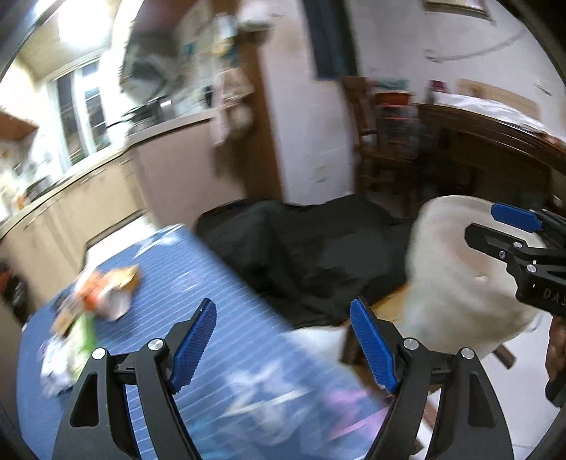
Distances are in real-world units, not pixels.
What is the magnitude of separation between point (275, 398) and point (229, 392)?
0.141 feet

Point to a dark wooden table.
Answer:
(495, 141)

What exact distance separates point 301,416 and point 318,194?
1.198m

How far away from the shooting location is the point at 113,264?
37.0 cm

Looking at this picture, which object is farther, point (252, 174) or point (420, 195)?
point (420, 195)

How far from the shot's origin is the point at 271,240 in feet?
2.633

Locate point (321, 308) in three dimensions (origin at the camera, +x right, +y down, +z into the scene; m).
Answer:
(0.142, 0.251, 0.770)

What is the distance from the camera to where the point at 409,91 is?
1.171m

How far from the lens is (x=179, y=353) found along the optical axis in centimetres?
6.9

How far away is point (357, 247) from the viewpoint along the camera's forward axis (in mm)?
801

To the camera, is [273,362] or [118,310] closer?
[273,362]

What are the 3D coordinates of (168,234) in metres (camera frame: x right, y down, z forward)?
(-0.253, -0.013, 0.437)

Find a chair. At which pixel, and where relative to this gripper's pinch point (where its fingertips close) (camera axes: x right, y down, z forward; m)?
(368, 134), offset (0.595, -0.770, 1.170)

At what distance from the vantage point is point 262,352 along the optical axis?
7.70 inches

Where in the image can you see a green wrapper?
[83,339]

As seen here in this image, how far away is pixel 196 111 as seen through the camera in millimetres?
1205

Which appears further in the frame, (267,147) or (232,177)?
(232,177)

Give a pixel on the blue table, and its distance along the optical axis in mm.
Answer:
(198, 283), 293 mm

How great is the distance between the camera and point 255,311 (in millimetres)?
242

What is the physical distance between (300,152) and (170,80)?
117.2 cm

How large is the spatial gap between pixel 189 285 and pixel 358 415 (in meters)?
0.270
